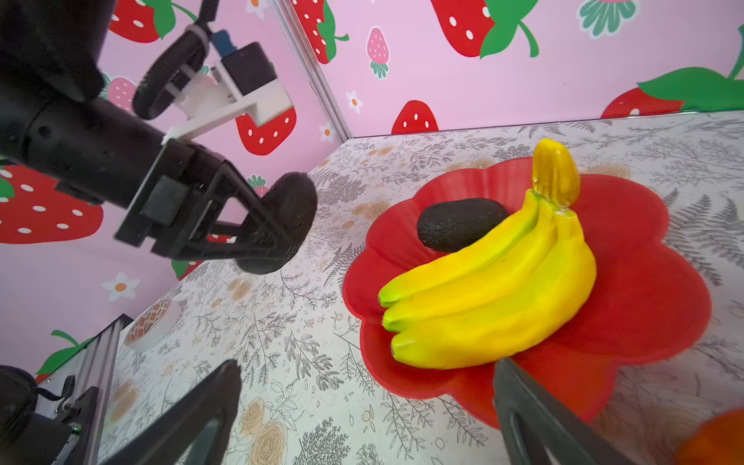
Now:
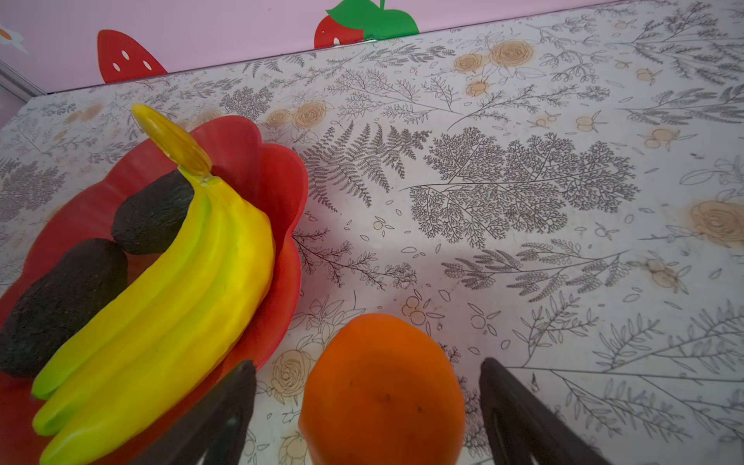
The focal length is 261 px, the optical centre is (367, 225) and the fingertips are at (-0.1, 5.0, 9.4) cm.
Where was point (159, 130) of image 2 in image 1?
[560, 159]
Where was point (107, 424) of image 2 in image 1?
[433, 348]
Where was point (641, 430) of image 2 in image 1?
out of view
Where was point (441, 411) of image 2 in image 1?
out of view
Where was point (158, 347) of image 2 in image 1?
[465, 317]
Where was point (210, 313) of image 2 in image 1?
[514, 317]
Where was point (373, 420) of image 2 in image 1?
out of view
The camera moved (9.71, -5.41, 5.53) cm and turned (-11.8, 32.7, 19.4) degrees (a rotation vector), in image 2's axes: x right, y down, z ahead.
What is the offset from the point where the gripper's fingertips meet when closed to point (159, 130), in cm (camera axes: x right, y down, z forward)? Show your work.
Same point in image 1: (560, 159)
Lens distortion: small
Corrected for the turn = (560, 159) rotated by (11.8, -32.7, -19.4) degrees = (357, 84)
Shift in x = 357 - 159 = 198 px
Pixels from centre = 357 - 367 = -10 px
Depth = (focal length * move right - pixels from centre * move ahead) / shift = (261 * 9.71 - (-10) * 5.53) / 198 = (2534.31 - (-55.3)) / 198 = 2589.61 / 198 = 13.1 cm
Right of the camera ~ -10.5 cm
Down from the camera ~ -4.5 cm
Offset = (right, down, depth) - fingertips = (-10.5, -4.5, 13.1) - (-0.1, 5.0, 9.4) = (-10.4, -9.5, 3.7) cm
Would closing now pinch that exact spot? no
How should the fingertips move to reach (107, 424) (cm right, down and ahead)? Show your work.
Same point in image 1: (433, 348)
Lens distortion: small
Corrected for the turn = (433, 348) rotated by (11.8, -32.7, -19.4) degrees = (309, 284)
Shift in x = 309 - 107 = 202 px
Pixels from centre = 309 - 367 = -58 px
Depth = (focal length * move right - pixels from centre * move ahead) / shift = (261 * 9.71 - (-58) * 5.53) / 202 = (2534.31 - (-320.74)) / 202 = 2855.05 / 202 = 14.1 cm
Right of the camera ~ -14.1 cm
Down from the camera ~ 10.1 cm
Offset = (right, down, depth) - fingertips = (-14.1, 10.1, 14.1) - (-0.1, 5.0, 9.4) = (-14.0, 5.1, 4.7) cm
Would closing now pinch that exact spot? no
